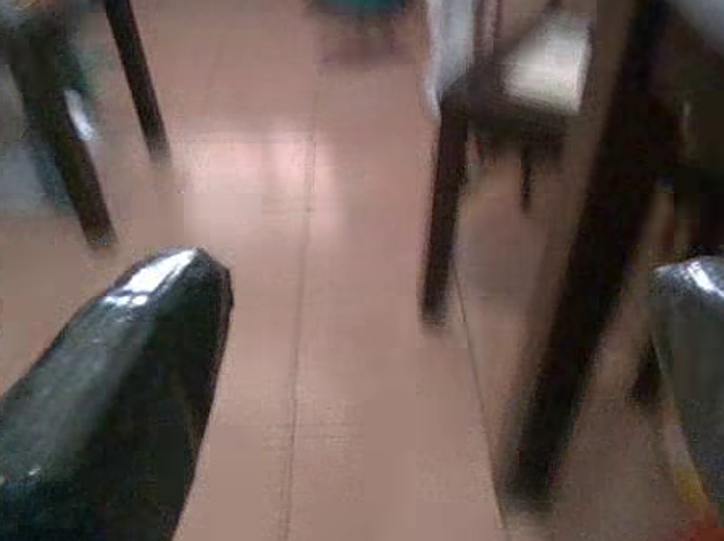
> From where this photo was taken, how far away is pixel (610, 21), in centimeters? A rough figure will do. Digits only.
42
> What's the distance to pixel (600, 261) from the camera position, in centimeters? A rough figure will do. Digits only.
54
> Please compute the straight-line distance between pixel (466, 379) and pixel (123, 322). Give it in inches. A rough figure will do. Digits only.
40
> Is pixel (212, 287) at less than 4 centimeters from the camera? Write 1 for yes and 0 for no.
0
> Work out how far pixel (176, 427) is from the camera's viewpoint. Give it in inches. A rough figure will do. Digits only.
3
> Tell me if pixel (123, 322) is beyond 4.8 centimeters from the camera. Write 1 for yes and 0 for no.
1
